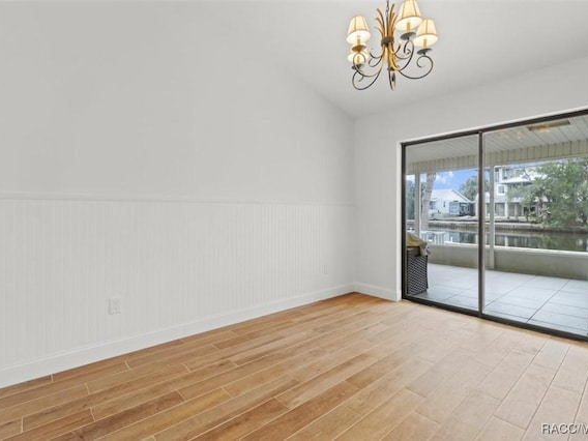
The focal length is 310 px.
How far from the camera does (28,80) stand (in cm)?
217

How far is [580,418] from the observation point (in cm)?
179

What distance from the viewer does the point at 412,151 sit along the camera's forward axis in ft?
13.7

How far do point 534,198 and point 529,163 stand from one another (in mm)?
378

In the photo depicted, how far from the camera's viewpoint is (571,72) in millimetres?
2808

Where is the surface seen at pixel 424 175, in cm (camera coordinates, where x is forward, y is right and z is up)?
(418, 176, 61)

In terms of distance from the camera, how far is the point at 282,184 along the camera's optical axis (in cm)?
374

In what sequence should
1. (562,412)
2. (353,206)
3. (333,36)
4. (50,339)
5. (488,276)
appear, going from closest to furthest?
(562,412)
(50,339)
(333,36)
(488,276)
(353,206)

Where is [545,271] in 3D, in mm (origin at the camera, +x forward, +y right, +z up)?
(3708, 2968, -607)

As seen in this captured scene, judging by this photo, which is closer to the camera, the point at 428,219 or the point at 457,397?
the point at 457,397

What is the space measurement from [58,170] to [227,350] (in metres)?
1.96

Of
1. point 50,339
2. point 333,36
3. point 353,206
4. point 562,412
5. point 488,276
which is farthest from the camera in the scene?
point 353,206

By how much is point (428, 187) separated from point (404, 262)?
1.05 meters

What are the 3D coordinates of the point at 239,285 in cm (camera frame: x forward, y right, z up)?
(333, -59, -70)

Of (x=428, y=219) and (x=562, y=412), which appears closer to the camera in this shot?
(x=562, y=412)

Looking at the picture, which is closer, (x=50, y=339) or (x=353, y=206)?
(x=50, y=339)

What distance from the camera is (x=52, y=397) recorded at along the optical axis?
1956 millimetres

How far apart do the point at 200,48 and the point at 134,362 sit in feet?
9.64

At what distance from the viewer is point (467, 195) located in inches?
147

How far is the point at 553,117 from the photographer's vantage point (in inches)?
118

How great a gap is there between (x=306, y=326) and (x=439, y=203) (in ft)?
7.80

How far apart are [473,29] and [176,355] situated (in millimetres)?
3780

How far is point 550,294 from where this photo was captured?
12.6 ft
